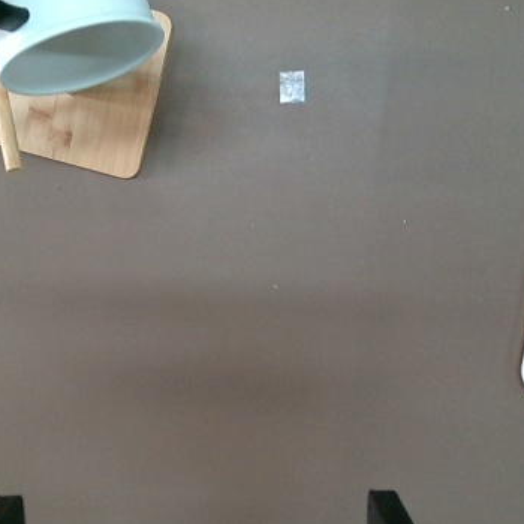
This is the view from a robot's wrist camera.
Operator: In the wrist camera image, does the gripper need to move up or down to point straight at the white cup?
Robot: up
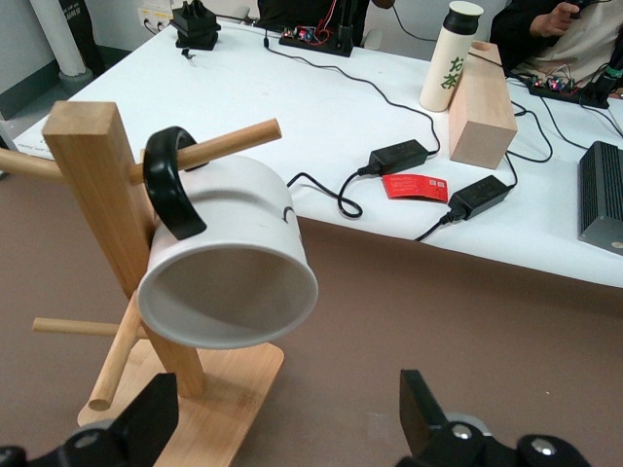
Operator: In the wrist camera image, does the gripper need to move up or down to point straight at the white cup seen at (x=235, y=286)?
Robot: up
